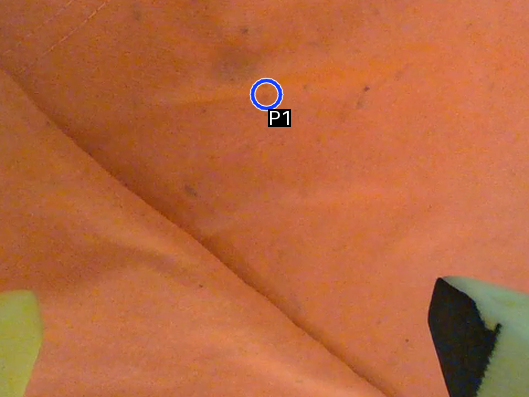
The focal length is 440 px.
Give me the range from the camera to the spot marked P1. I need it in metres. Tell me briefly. Estimated at 0.149 metres.
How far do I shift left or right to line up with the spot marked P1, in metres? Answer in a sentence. I'd say 0.011 metres to the right.
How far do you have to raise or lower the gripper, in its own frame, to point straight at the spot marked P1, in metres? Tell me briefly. 0.021 metres up.
